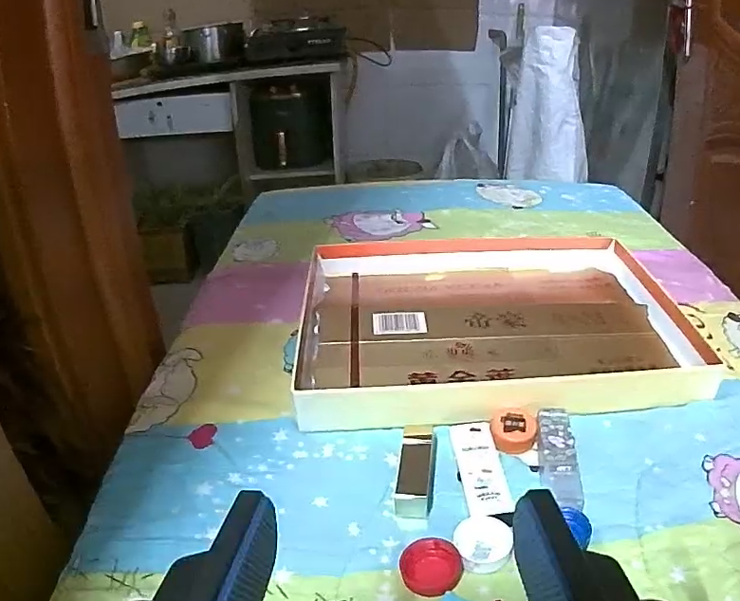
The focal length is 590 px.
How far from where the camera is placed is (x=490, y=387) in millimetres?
353

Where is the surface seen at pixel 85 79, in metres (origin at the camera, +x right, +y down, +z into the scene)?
(-0.192, -0.152, 0.340)

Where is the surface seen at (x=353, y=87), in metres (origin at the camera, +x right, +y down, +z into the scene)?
(-0.071, -0.844, 2.200)

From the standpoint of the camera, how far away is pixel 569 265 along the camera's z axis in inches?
21.83

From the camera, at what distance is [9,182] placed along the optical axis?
0.28m

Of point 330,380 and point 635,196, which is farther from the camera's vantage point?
point 635,196

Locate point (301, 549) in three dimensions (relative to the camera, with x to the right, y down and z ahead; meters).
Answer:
(-0.037, 0.129, 0.284)

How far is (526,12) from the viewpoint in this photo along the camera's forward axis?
2.07 metres

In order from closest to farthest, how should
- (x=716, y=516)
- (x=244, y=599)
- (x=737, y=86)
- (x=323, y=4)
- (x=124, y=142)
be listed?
1. (x=244, y=599)
2. (x=716, y=516)
3. (x=737, y=86)
4. (x=124, y=142)
5. (x=323, y=4)

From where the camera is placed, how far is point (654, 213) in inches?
55.16

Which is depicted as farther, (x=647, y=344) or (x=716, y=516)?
(x=647, y=344)

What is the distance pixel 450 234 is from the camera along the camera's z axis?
0.65 m

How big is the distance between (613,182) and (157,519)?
171.6cm

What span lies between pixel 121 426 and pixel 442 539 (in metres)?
0.25

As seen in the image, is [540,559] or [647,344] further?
[647,344]

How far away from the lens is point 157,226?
6.600 feet

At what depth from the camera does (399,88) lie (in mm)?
2212

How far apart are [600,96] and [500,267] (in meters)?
1.47

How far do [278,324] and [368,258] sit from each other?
0.12m

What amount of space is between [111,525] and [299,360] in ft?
0.55

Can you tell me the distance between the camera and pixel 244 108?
183.4cm

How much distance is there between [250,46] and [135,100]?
16.45 inches

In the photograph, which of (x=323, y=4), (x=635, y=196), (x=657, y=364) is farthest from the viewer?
(x=323, y=4)
